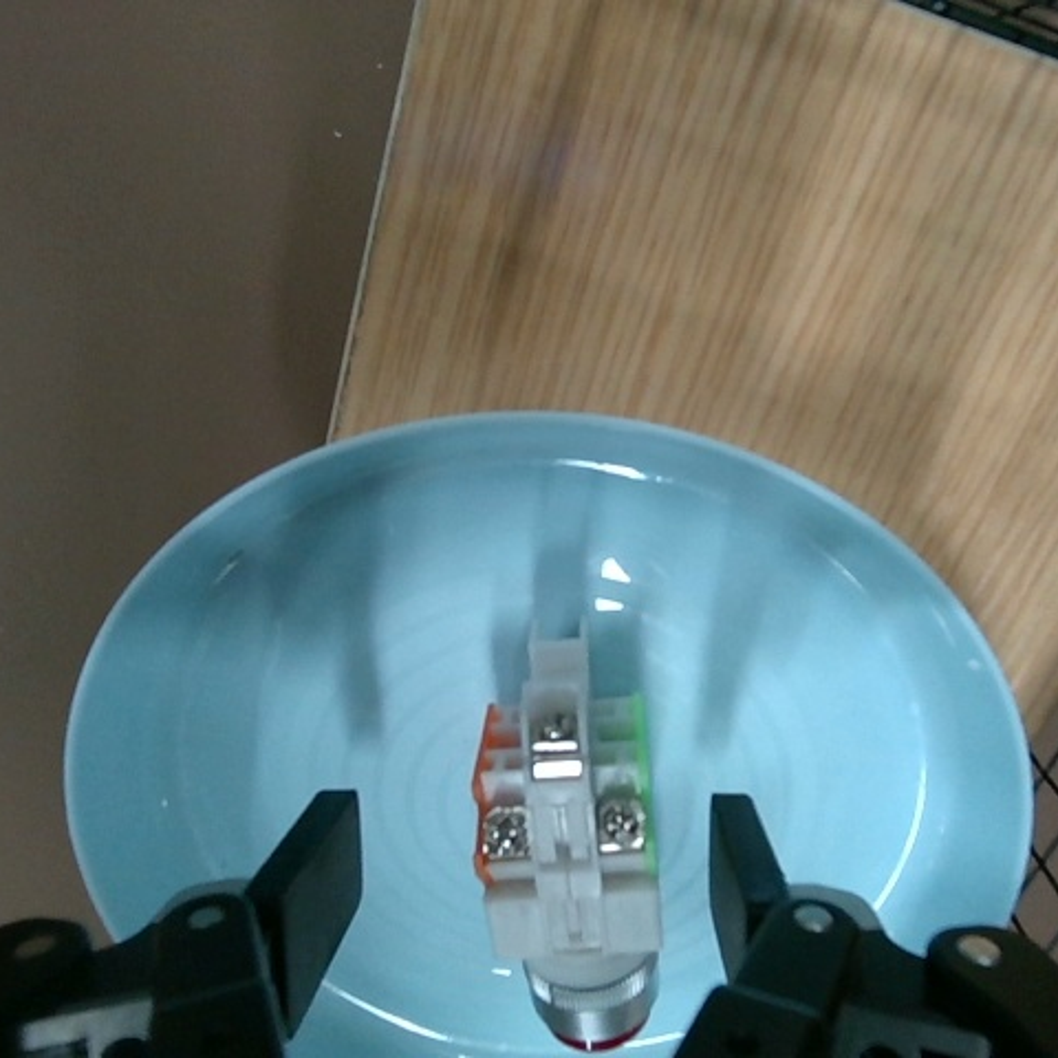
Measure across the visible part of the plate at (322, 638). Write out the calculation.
Physical size: about 16.8 cm
Opposite edges: (68, 738), (1020, 729)
Size in the image = sqrt((1020 - 68)^2 + (738 - 729)^2) = 952 px
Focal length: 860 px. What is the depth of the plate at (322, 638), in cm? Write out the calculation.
Distance = focal length * physical size / size in the image = 860 * 16.8 / 952 = 15.2 cm
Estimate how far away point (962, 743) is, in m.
0.161
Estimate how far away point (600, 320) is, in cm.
14.5
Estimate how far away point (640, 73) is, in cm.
12.9
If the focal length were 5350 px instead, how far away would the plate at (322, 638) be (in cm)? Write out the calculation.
Distance = focal length * physical size / size in the image = 5350 * 16.8 / 952 = 94.4 cm
